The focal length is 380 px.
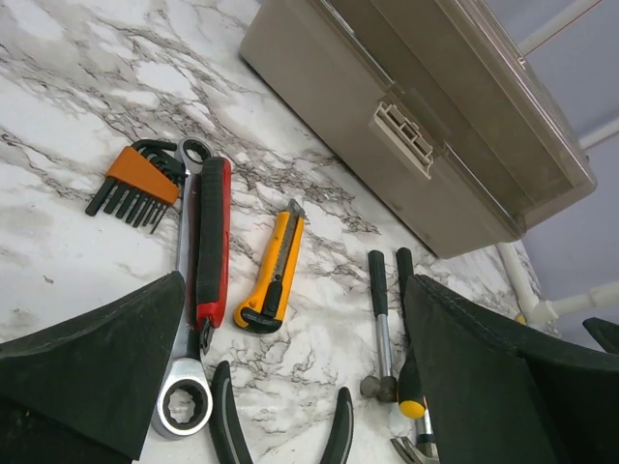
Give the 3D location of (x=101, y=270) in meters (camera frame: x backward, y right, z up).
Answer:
(-0.237, -0.133, -0.021)

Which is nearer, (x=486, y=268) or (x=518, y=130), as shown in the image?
(x=518, y=130)

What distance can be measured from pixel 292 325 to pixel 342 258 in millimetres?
112

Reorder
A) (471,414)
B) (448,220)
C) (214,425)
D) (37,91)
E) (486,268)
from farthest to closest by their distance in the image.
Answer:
(486,268) → (448,220) → (37,91) → (214,425) → (471,414)

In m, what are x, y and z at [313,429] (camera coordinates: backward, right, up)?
(-0.288, 0.001, -0.148)

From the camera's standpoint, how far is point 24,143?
24.0cm

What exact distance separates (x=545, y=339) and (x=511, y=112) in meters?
0.383

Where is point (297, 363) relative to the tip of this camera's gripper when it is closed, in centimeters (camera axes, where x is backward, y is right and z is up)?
(-15.6, -0.5, -8.4)

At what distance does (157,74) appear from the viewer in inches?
13.61

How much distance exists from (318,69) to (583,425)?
0.417 meters

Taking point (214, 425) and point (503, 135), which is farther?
point (503, 135)

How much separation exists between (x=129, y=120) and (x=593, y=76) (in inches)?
33.56

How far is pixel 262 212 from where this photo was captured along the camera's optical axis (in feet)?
1.172

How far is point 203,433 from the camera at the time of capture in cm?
23.4

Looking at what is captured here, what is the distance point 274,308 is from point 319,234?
13.0cm

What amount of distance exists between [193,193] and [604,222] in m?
0.865

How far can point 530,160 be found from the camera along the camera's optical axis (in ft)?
1.393

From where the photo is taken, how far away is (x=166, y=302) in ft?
0.427

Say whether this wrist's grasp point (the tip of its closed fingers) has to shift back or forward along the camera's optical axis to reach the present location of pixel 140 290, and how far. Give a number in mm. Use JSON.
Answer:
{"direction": "back", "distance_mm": 27}

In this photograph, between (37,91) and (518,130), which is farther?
(518,130)

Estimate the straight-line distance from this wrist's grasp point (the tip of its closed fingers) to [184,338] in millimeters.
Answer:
135

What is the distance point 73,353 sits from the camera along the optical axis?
3.11 inches

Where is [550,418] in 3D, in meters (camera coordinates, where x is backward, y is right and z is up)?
(-0.060, 0.038, -0.029)

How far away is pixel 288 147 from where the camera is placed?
433mm

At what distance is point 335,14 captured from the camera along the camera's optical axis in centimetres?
37.4

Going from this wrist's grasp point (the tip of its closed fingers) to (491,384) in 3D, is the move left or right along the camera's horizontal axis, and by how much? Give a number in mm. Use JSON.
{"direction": "right", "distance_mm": 44}

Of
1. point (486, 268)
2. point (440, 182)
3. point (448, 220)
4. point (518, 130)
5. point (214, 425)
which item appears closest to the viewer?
point (214, 425)
